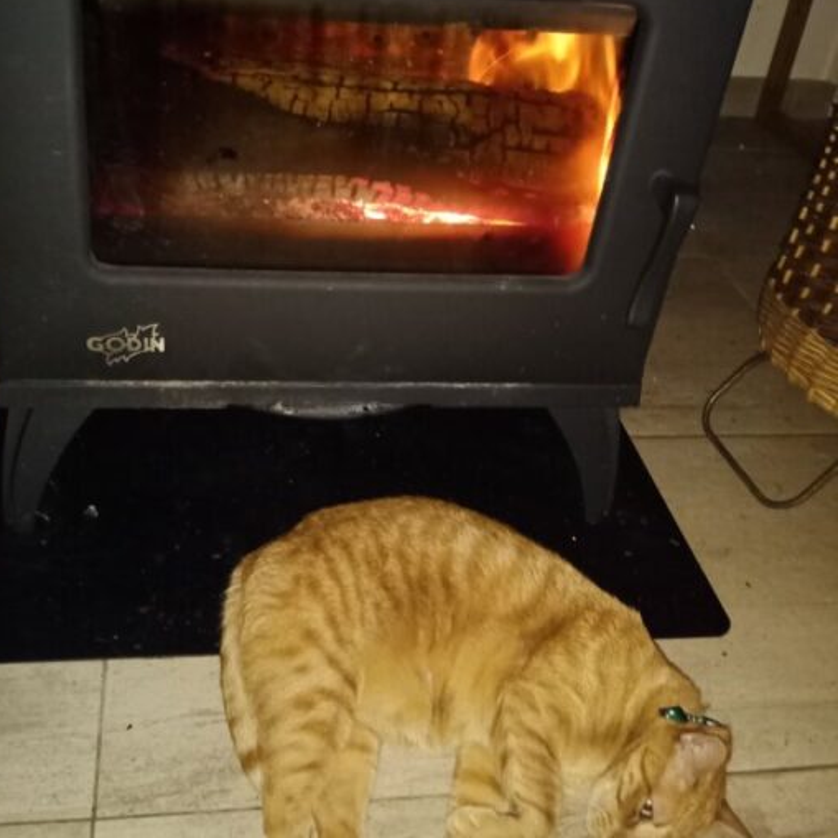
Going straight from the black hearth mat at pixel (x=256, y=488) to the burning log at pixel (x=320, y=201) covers 1.2ft.
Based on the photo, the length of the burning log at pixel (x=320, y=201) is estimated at 1.5ft.
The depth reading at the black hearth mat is 5.6ft.
